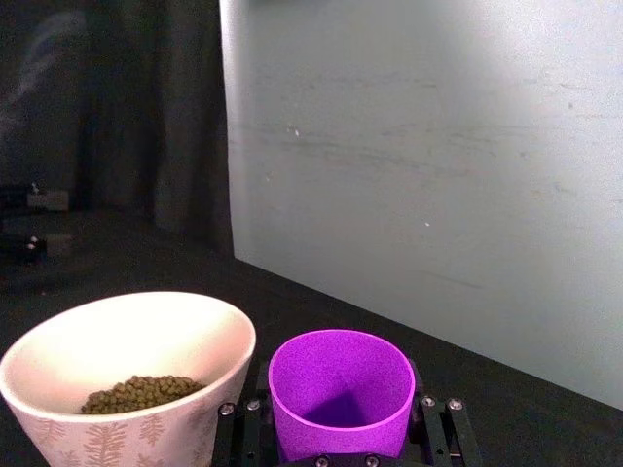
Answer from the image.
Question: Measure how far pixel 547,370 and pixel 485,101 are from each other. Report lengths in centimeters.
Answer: 45 cm

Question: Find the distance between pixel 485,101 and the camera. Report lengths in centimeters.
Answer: 60 cm

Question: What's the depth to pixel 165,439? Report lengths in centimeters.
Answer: 19 cm

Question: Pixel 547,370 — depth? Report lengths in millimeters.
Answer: 622 mm

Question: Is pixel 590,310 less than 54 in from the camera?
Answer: yes

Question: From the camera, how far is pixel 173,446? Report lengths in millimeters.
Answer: 191 mm

